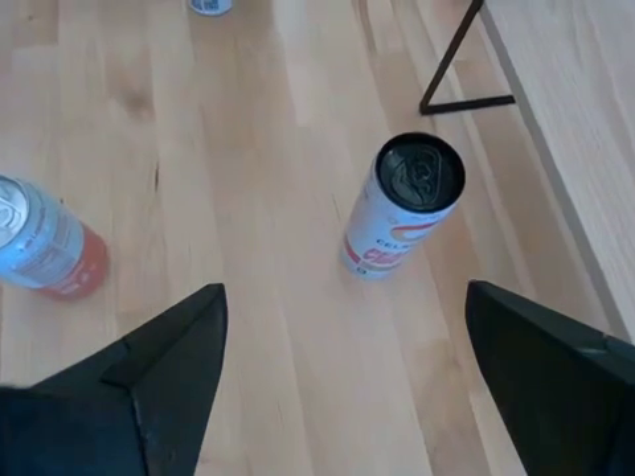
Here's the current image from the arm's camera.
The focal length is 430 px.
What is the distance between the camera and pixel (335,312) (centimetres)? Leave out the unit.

38.2

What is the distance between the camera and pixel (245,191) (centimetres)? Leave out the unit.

41.3

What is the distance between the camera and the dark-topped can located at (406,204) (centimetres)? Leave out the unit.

25.2

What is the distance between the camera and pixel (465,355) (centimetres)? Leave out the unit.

38.0

